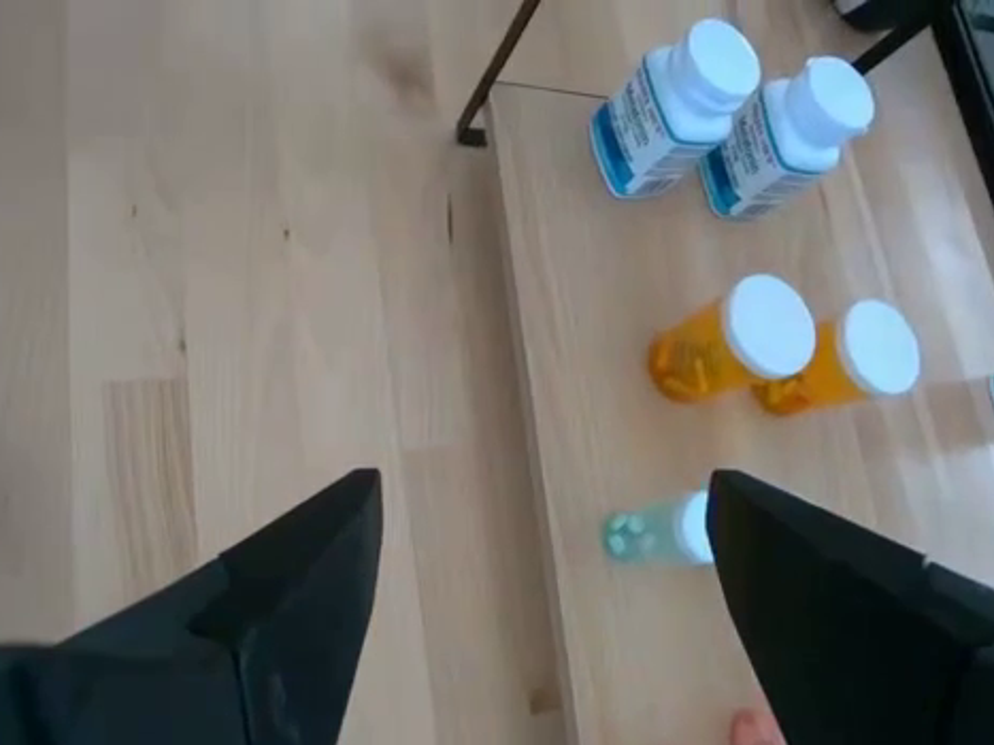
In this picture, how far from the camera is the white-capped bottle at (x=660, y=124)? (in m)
Approx. 0.318 meters.
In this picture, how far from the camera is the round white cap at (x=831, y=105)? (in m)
Approx. 0.317 meters.
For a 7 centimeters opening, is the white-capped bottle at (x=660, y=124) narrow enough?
Yes.
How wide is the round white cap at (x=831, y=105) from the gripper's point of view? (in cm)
Approx. 4.0 centimeters.
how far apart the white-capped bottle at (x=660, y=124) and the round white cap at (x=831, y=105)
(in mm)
Approx. 80 millimeters.
